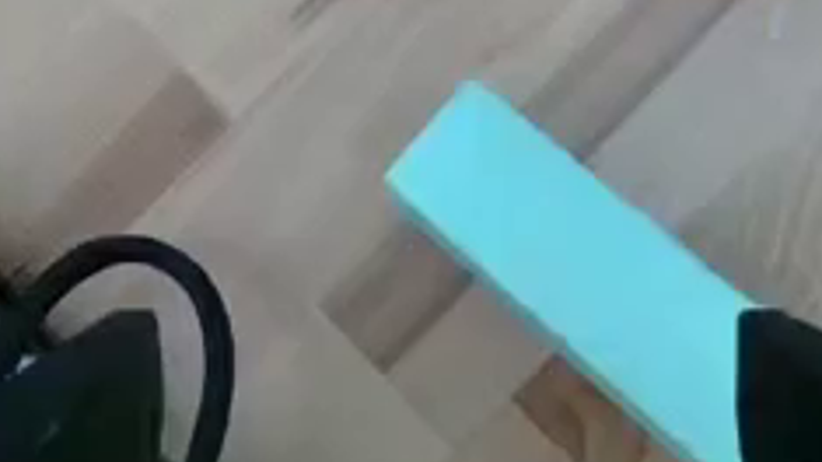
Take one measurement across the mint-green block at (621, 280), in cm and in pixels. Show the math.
True size ~ 2.7 cm
Endpoints: (563, 347), (665, 232)
Apparent size = sqrt((665 - 563)**2 + (347 - 232)**2) = 154 px
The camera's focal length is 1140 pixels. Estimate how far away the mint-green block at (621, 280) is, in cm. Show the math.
Depth = focal length * true size / apparent size = 1140 * 2.7 / 154 = 20.0 cm
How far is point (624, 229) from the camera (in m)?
0.203
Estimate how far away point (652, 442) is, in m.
0.242
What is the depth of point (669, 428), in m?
0.194
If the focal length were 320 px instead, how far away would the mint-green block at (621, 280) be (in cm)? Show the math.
Depth = focal length * true size / apparent size = 320 * 2.7 / 154 = 5.6 cm
